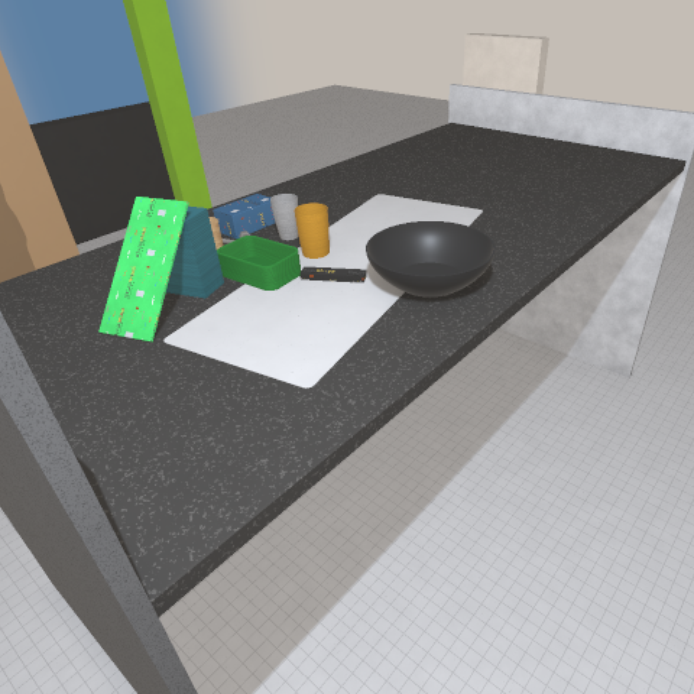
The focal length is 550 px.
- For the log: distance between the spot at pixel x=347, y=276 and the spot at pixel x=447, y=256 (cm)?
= 18.9
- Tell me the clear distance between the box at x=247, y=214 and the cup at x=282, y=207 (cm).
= 5.3
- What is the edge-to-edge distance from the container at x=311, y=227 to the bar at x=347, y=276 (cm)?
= 5.6
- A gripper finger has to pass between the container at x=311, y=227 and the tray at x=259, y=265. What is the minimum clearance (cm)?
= 4.3
